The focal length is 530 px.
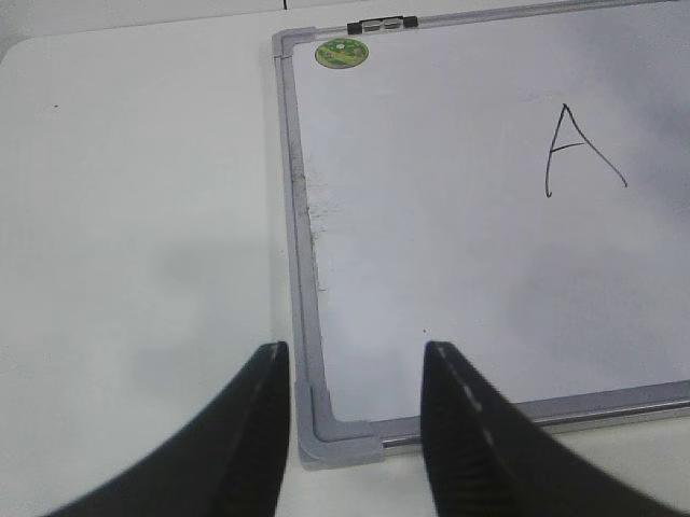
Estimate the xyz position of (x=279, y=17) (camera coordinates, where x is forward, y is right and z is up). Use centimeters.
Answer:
(60.5, -7.4, 25.3)

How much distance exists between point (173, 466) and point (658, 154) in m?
0.460

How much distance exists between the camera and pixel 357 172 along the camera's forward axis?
0.434 meters

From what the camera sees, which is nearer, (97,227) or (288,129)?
(97,227)

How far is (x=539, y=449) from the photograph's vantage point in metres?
0.075

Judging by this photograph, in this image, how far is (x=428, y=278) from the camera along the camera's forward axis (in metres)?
0.365

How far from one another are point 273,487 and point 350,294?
0.259 m

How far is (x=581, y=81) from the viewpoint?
1.606 feet

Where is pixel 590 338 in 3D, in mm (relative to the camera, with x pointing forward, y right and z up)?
(331, 152, -61)

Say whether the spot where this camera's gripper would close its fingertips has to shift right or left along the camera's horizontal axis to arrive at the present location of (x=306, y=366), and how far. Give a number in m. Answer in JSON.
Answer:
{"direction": "left", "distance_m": 0.026}

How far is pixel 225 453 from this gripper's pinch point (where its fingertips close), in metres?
0.049

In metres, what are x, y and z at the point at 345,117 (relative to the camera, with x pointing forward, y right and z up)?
(0.479, 0.000, 0.111)

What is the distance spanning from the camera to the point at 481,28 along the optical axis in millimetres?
554

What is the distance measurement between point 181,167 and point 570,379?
1.129ft

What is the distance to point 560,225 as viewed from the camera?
388mm

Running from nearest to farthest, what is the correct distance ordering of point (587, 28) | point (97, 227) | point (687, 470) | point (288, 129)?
point (687, 470), point (97, 227), point (288, 129), point (587, 28)

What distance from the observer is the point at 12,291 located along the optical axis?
1.281 feet

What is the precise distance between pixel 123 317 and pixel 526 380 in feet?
0.880

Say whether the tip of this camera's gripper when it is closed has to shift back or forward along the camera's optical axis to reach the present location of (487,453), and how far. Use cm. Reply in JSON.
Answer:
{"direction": "back", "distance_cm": 4.5}

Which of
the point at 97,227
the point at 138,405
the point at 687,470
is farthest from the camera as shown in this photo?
the point at 97,227

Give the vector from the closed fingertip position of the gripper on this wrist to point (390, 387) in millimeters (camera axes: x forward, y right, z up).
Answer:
(198, 25, -52)

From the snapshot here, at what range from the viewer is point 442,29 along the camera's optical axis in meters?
0.557

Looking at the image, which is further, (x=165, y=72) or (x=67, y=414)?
(x=165, y=72)

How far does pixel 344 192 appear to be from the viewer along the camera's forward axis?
421 mm

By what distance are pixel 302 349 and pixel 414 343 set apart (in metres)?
0.071

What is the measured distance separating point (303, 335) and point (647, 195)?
0.277 metres

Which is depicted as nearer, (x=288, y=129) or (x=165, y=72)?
(x=288, y=129)
